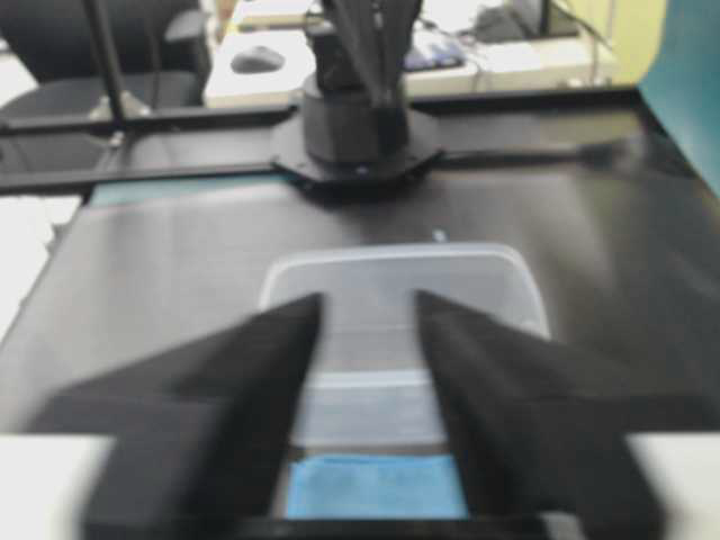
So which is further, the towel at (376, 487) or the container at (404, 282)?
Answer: container
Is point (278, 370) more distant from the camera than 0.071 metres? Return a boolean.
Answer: true
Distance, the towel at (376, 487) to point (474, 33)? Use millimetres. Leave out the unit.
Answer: 994
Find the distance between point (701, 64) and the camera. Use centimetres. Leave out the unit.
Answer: 78.2
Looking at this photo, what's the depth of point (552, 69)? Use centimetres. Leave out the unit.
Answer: 114.6
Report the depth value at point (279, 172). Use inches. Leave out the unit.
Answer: 31.2
